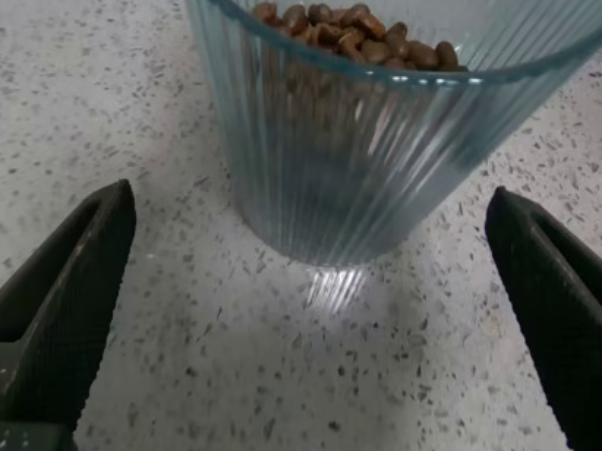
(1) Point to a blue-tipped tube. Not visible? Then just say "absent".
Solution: absent
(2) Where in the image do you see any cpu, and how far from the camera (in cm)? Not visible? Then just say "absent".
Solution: absent
